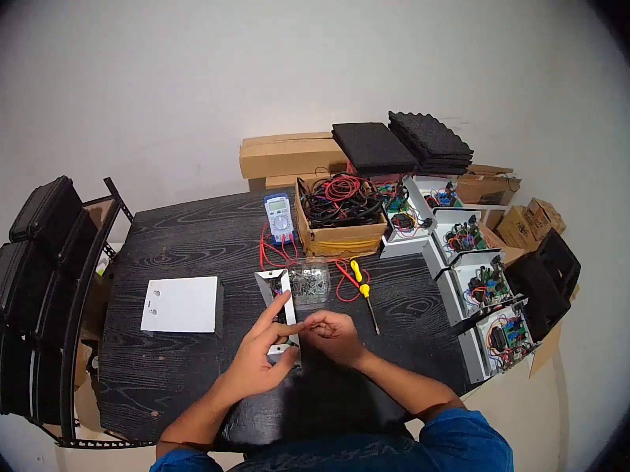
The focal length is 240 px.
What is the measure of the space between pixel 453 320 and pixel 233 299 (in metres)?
0.571

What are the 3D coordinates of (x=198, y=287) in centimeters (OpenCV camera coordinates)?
(-27.7, 12.4, 52.0)

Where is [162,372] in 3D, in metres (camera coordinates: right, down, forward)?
(-0.356, 0.327, 0.421)

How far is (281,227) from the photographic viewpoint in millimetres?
659

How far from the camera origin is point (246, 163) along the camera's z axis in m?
0.983

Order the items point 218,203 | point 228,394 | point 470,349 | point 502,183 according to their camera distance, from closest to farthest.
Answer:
point 228,394 < point 470,349 < point 218,203 < point 502,183

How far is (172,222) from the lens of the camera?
2.362 feet

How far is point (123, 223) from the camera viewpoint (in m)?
1.264

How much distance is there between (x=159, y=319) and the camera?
449 mm

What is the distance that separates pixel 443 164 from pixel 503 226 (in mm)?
1307

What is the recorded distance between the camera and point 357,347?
39.1cm

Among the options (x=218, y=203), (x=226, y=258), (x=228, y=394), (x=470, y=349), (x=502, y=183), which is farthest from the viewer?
(x=502, y=183)

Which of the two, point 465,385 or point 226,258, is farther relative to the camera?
point 226,258

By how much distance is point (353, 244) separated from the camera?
2.013 ft

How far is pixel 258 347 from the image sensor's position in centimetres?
30.1

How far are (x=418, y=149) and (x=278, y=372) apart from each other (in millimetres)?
656

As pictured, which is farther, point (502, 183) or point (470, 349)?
point (502, 183)

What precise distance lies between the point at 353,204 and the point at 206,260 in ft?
1.427

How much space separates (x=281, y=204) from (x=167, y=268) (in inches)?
15.32

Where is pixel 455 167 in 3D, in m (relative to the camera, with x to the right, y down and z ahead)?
(0.466, -0.223, 0.676)

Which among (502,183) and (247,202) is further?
(502,183)

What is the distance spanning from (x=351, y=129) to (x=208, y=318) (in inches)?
26.07

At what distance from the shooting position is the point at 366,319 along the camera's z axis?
550 mm
